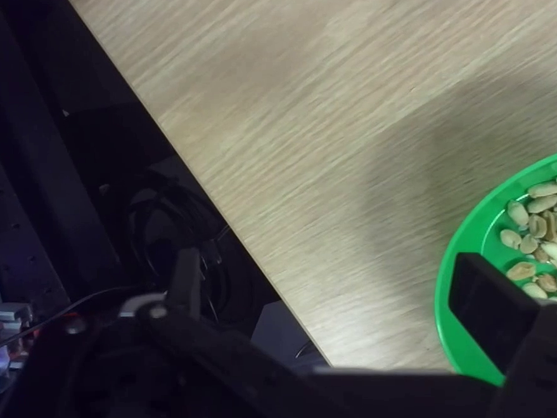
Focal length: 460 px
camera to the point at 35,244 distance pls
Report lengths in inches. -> The depth is 11.7 inches.
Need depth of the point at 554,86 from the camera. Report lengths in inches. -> 10.6 inches, roughly.
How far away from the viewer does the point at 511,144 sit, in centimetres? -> 28.0 centimetres from the camera.
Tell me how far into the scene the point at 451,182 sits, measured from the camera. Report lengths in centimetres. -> 29.1 centimetres or so.
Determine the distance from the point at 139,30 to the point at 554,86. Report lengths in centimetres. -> The distance is about 24.5 centimetres.
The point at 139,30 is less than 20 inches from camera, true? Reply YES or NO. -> YES
